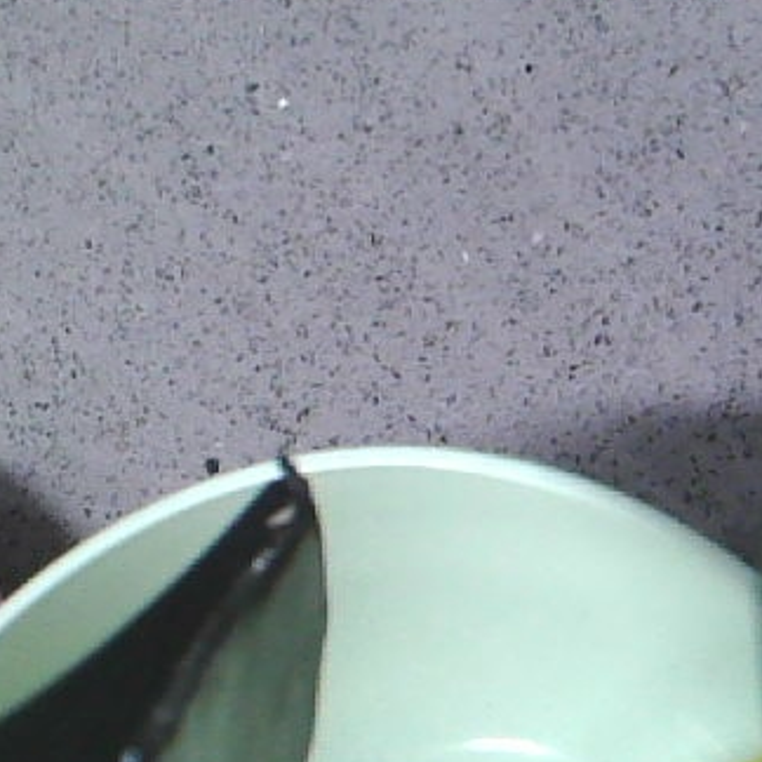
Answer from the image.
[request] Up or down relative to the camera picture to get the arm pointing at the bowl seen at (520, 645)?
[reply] down
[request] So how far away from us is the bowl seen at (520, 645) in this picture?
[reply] about 22.5 centimeters
